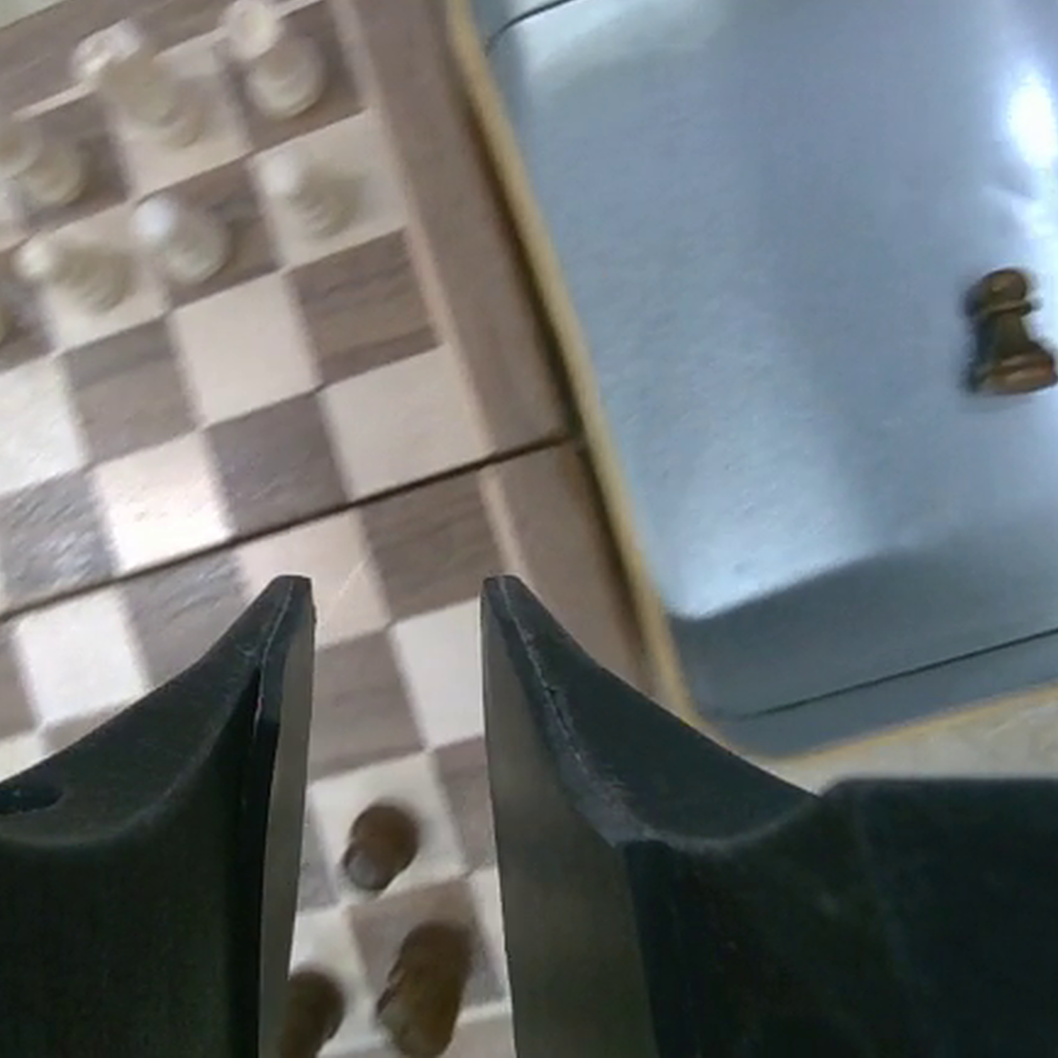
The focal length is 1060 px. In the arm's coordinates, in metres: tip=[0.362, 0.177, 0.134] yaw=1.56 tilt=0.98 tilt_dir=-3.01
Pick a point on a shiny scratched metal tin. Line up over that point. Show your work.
Shiny scratched metal tin: at (871, 93)
Going straight down, the gripper lands at: (496, 581)
Gap right in the image ~ 0.091 m
Gap up in the image ~ 0.117 m
Image right, in the arm's axes = (cos(yaw), sin(yaw)) = (cos(1.56), sin(1.56)) = (0.011, 1.000)
Image up, in the arm's axes = (-sin(yaw), cos(yaw)) = (-1.000, 0.011)
Move = gap right * image right + gap up * image up = 0.091 * (0.011, 1.000) + 0.117 * (-1.000, 0.011) = (-0.116, 0.092) m
Target = tip + move = (0.362, 0.177) + (-0.116, 0.092) = (0.246, 0.269) m
Distance to move = sqrt((-0.116)**2 + 0.092**2) = 0.148 m
Already lined up (within 0.02 m)? 0.148 >= 0.02, so no
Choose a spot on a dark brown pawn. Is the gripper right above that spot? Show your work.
Dark brown pawn: at (383, 827)
Going straight down, the gripper lands at: (496, 581)
Gap right in the image ~ -0.022 m
Gap up in the image ~ -0.055 m
Image right, in the arm's axes = (cos(yaw), sin(yaw)) = (cos(1.56), sin(1.56)) = (0.011, 1.000)
Image up, in the arm's axes = (-sin(yaw), cos(yaw)) = (-1.000, 0.011)
Move = gap right * image right + gap up * image up = -0.022 * (0.011, 1.000) + (-0.055) * (-1.000, 0.011) = (0.055, -0.023) m
Target = tip + move = (0.362, 0.177) + (0.055, -0.023) = (0.417, 0.154) m
Distance to move = sqrt(0.055**2 + (-0.023)**2) = 0.060 m
Lined up (within 0.02 m)? 0.060 >= 0.02, so no
